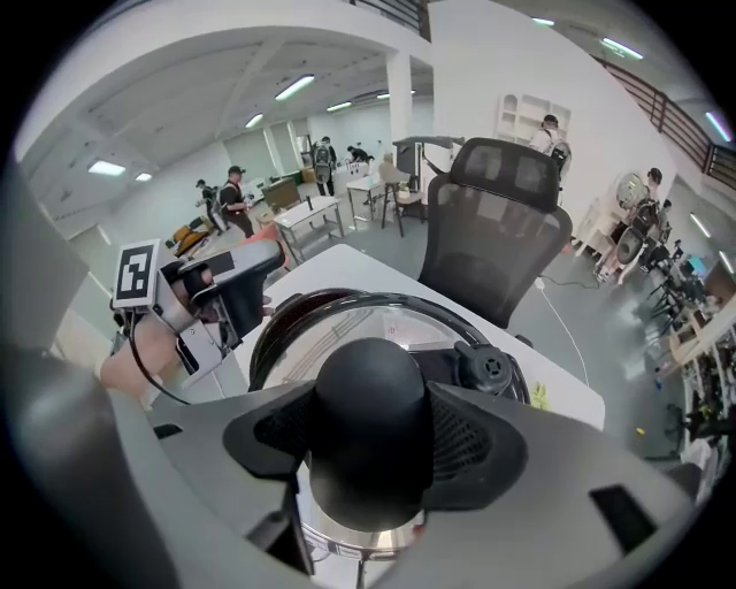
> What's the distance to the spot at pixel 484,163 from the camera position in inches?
16.3
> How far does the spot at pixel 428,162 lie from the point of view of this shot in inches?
69.1
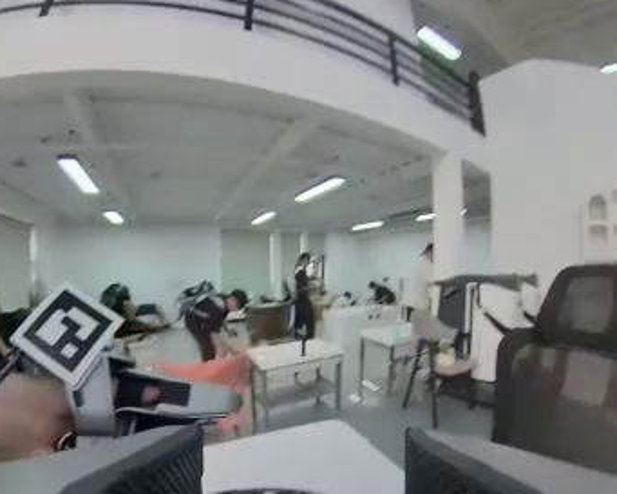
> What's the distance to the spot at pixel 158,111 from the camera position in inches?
91.8
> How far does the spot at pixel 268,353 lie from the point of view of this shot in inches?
81.0
